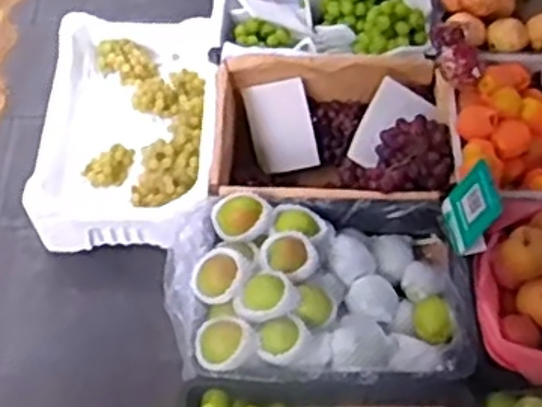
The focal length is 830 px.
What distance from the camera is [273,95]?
1739mm

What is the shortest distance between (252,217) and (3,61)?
933 millimetres

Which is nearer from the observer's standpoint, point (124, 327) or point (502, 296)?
point (502, 296)

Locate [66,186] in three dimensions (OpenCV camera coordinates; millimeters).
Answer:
(-423, -39, 1779)

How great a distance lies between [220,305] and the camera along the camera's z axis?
1.45 m

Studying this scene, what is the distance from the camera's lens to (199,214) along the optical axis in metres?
1.55

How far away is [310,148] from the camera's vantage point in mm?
1764

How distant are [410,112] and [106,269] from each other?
0.72 meters

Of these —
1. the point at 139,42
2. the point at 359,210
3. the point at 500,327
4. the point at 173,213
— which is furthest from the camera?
the point at 139,42

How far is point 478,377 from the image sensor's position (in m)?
1.40

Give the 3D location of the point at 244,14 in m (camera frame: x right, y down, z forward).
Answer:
(-0.057, -0.415, 1.810)

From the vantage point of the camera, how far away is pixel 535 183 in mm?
1599

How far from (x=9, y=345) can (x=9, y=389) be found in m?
0.09

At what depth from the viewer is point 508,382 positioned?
1403 mm

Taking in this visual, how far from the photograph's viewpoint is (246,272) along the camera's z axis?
1.45 meters

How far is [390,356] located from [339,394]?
111 millimetres

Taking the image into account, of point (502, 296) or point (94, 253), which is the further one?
point (94, 253)

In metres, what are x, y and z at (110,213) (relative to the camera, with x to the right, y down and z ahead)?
(-0.331, 0.018, 1.773)

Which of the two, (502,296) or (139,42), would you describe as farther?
(139,42)

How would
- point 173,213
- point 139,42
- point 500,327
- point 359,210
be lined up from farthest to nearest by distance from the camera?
point 139,42 > point 173,213 > point 359,210 > point 500,327

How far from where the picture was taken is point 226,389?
4.703 feet

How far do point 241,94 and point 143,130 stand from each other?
0.797ft

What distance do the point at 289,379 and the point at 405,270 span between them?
311 millimetres
